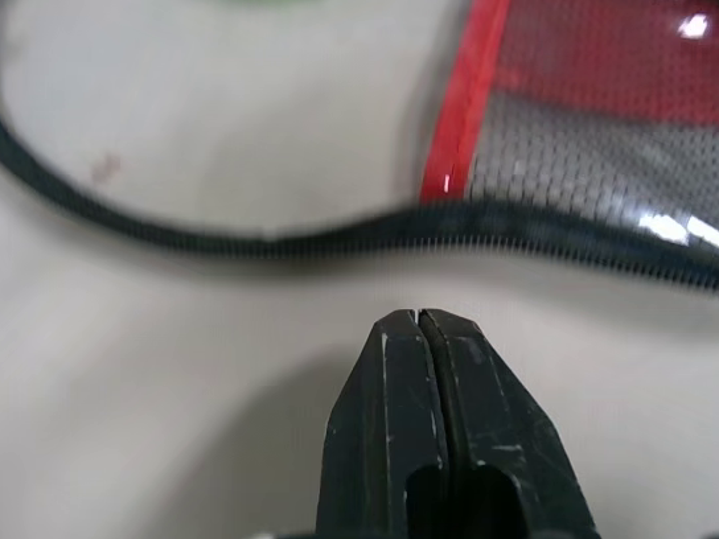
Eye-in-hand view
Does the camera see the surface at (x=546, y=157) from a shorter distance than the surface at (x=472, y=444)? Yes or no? no
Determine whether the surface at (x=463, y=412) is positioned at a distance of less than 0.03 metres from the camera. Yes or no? no
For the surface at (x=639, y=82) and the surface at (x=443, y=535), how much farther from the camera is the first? Roughly 0.088 metres farther from the camera.
